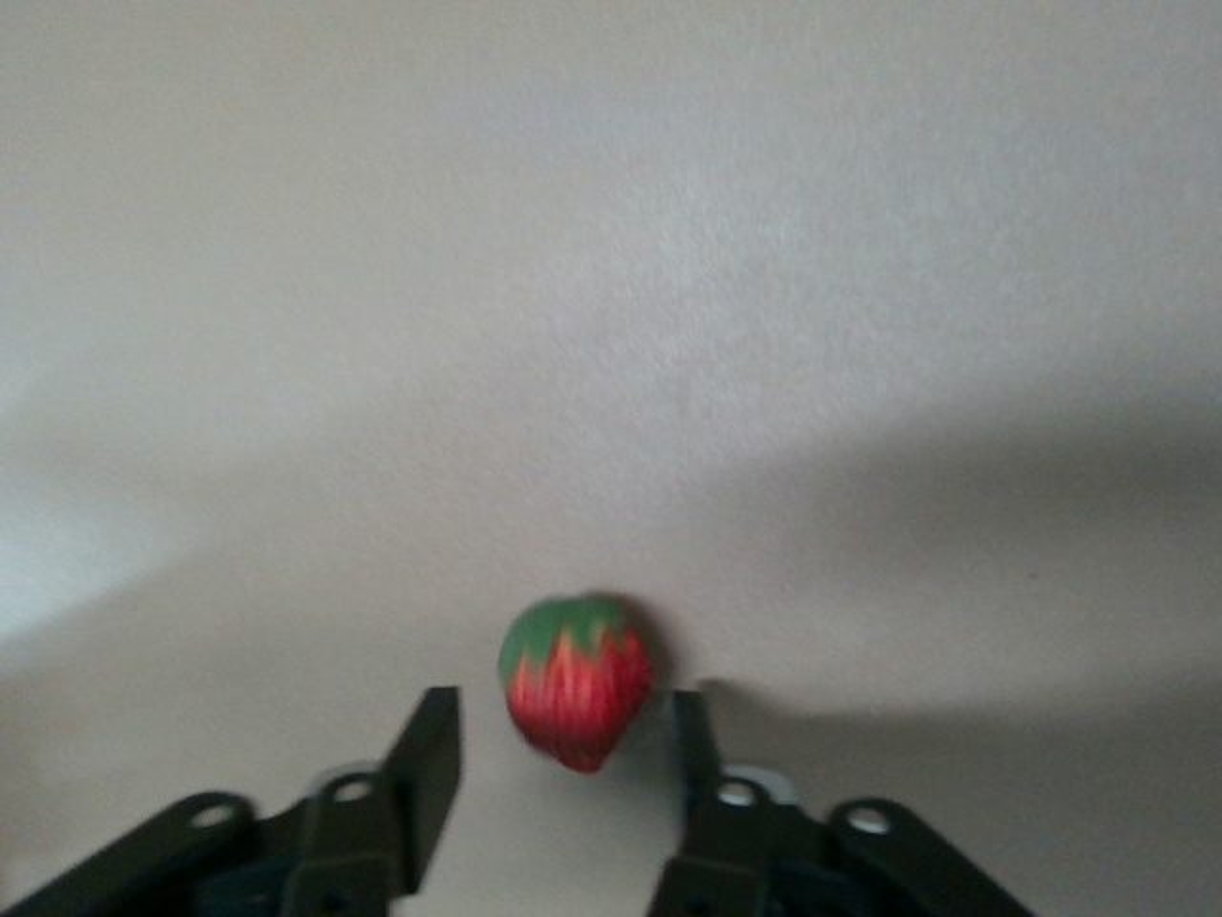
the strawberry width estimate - 3.1 centimetres
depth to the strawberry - 14.9 centimetres
